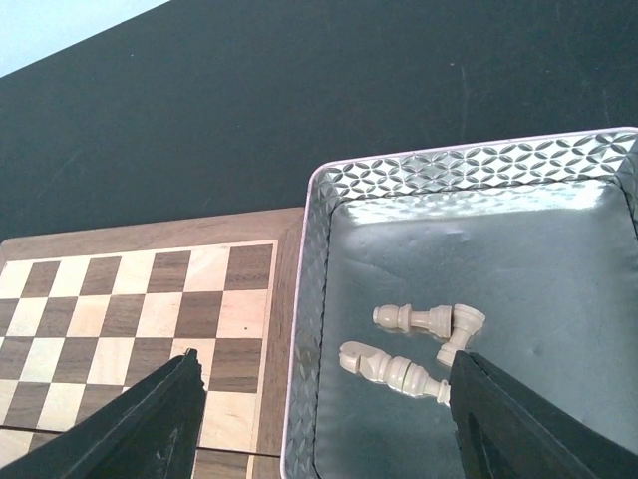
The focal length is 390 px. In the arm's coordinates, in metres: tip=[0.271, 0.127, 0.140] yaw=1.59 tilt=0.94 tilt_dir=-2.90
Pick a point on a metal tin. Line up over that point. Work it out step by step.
Metal tin: pixel (512, 229)
Spot straight below the gripper: (396, 406)
Offset right in the image ≈ 0.075 m
Offset up in the image ≈ 0.094 m
Image right, in the arm's axes = (cos(yaw), sin(yaw)) = (cos(1.59), sin(1.59)) = (-0.019, 1.000)
Image up, in the arm's axes = (-sin(yaw), cos(yaw)) = (-1.000, -0.019)
Move = offset right × image right + offset up × image up = 0.075 × (-0.019, 1.000) + 0.094 × (-1.000, -0.019) = (-0.095, 0.073) m
Target = tip + move = (0.271, 0.127) + (-0.095, 0.073) = (0.176, 0.200) m
Length of the move = √((-0.095)² + 0.073²) = 0.120 m
Already lined up (within 0.02 m)? 0.120 ≥ 0.02, so no
